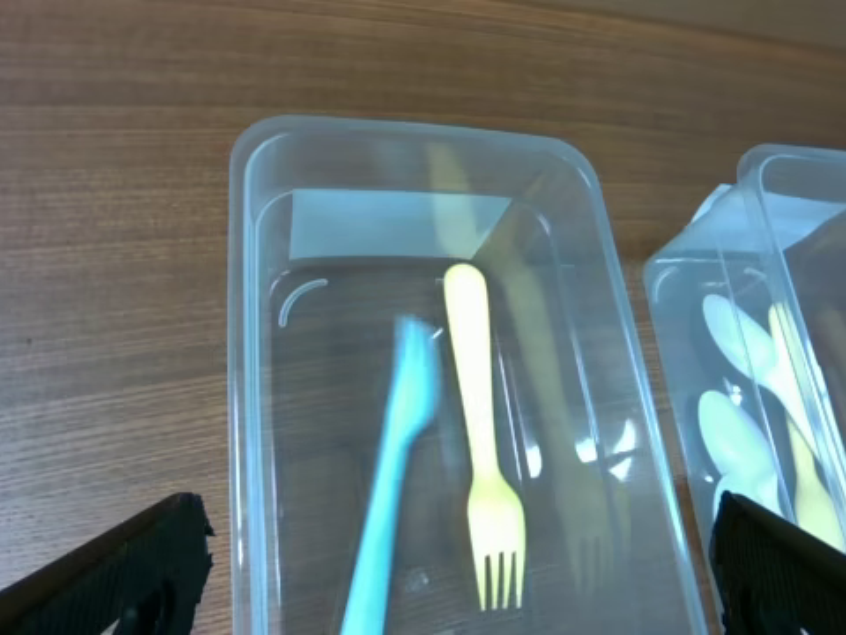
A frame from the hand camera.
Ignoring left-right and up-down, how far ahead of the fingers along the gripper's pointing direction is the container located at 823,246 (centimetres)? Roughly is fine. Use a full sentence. The forward offset of the container located at 823,246 from the gripper's fingertips along the tool axis is 26 cm.
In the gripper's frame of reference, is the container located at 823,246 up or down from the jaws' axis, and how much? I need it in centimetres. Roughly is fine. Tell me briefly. Go 4 cm down.
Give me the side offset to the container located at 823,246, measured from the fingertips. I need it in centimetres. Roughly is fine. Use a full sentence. Relative to the jaws, the side-to-side position of the container located at 823,246 is 22 cm right.
